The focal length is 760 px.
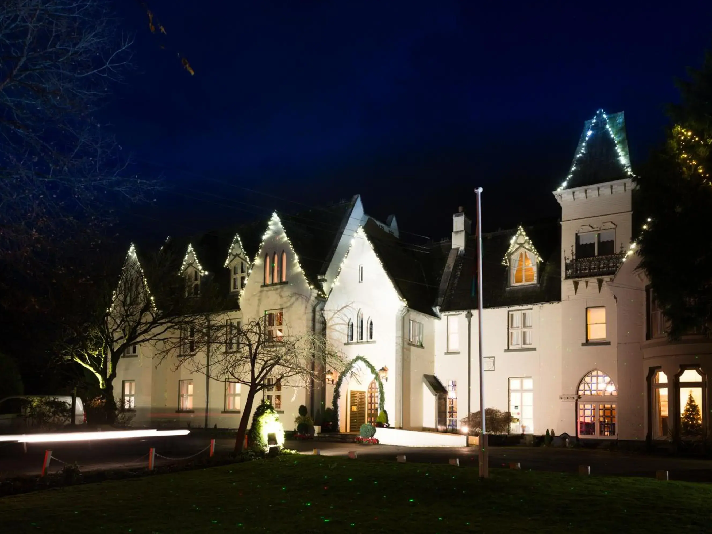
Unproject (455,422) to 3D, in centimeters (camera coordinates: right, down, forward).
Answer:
(504, 785, 3846)

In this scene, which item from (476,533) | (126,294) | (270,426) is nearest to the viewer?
(476,533)

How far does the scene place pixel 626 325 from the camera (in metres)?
33.8

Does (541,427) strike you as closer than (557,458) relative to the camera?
No

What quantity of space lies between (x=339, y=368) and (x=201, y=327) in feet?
25.0

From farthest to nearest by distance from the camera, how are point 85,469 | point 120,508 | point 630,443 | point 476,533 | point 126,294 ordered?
point 126,294 > point 630,443 > point 85,469 > point 120,508 > point 476,533

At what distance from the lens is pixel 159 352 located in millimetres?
42573

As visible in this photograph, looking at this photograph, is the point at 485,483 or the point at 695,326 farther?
the point at 695,326

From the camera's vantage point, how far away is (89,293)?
4013 centimetres

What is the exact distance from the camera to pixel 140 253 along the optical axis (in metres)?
49.9

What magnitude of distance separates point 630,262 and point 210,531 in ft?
82.5

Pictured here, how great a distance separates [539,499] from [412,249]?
27.6 m

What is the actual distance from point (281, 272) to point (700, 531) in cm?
3115

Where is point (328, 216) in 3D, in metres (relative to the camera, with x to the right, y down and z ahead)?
(-1.60, -2.96, 45.30)

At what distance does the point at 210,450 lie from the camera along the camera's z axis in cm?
2536

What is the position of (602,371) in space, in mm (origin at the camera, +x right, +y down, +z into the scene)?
(11108, 4688, 34337)

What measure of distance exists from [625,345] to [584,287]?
3228mm

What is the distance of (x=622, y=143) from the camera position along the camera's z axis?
1391 inches

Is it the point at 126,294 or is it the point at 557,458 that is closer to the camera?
the point at 557,458

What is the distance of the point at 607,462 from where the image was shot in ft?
84.7

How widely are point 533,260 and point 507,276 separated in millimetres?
1567

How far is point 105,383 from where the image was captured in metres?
39.2

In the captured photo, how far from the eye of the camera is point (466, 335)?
38.6 m
